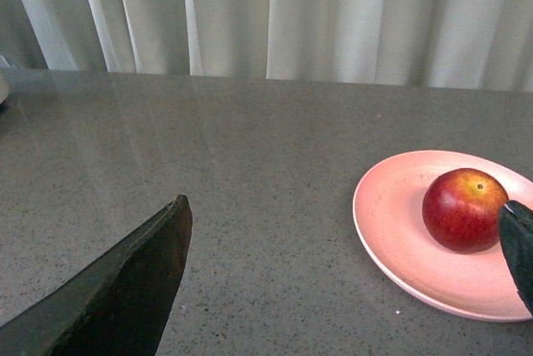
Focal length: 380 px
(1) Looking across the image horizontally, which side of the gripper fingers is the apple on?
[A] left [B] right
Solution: B
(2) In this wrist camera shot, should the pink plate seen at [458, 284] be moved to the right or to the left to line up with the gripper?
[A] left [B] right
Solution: A
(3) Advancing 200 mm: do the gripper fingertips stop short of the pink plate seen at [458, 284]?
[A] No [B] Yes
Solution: A
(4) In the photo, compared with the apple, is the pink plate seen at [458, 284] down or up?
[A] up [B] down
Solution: B
